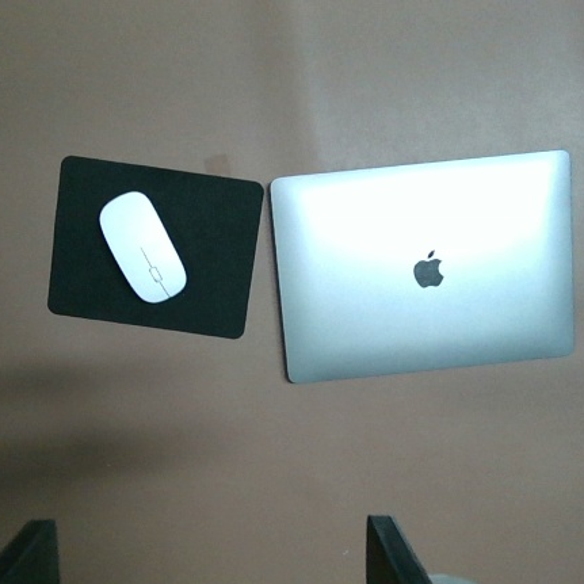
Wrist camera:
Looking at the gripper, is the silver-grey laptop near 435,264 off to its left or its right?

Right

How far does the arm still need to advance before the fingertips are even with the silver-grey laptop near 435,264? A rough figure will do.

~382 mm

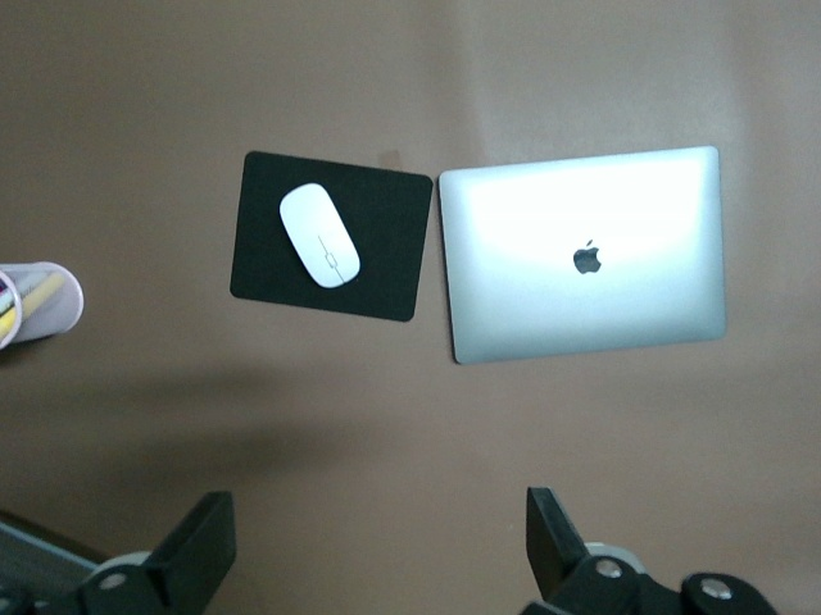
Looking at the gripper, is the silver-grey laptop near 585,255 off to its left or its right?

Right

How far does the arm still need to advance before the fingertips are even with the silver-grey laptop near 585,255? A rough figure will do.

~386 mm

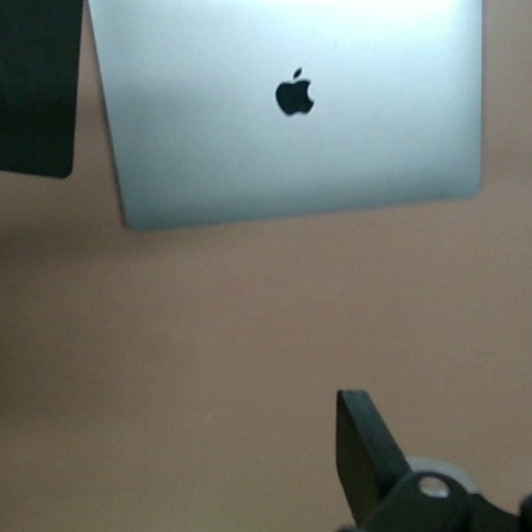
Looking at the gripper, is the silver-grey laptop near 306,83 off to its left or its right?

Right

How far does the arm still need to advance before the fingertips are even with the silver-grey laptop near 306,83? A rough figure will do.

~324 mm

